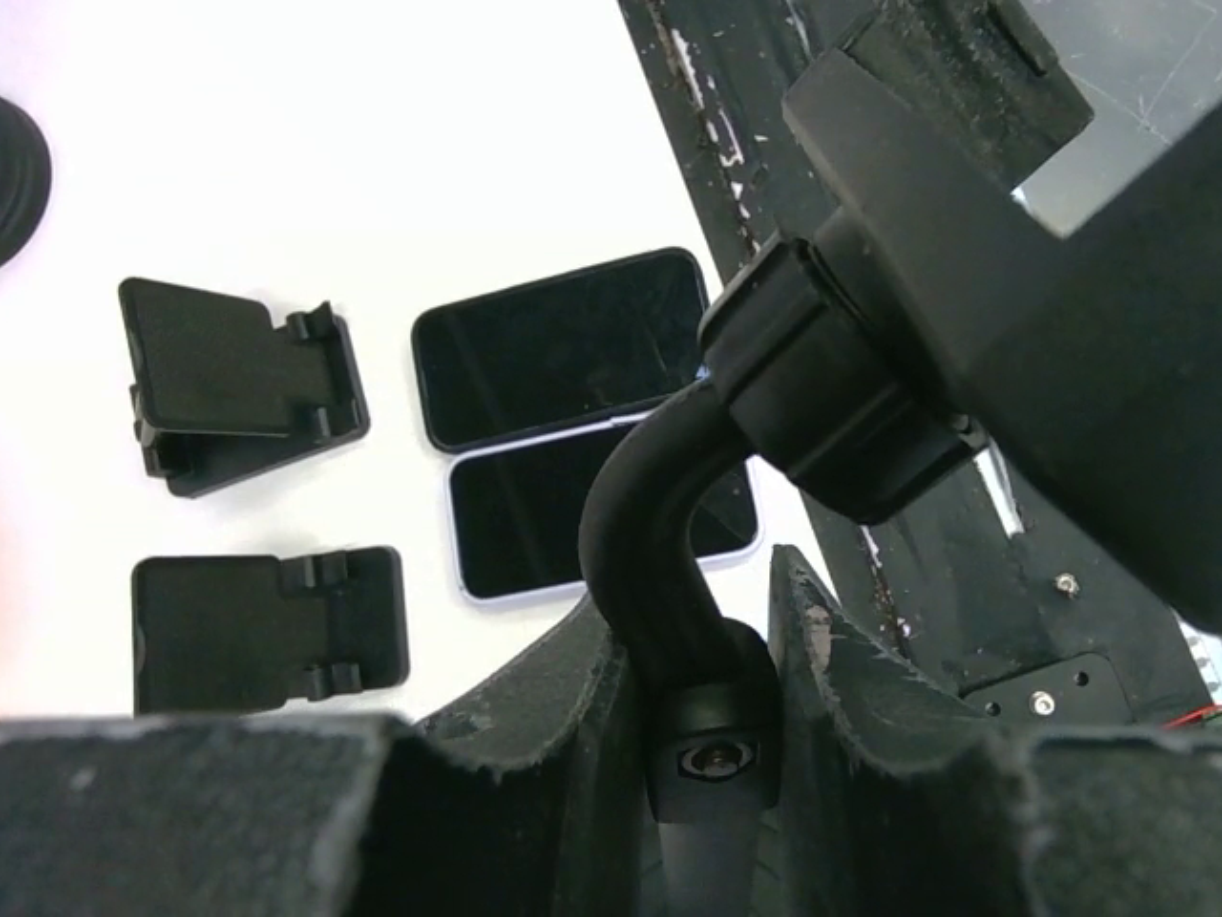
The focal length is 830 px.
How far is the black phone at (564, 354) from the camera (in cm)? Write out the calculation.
Physical span ≈ 7.5 cm
Opposite edges: (546, 279), (581, 424)
Apparent span = √((581 - 546)² + (424 - 279)²) = 149 px
Depth = focal length × physical span / apparent span = 830 × 7.5 / 149 = 41.8 cm
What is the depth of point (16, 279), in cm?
46.5
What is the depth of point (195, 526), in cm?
43.2
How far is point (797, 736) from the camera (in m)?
0.098
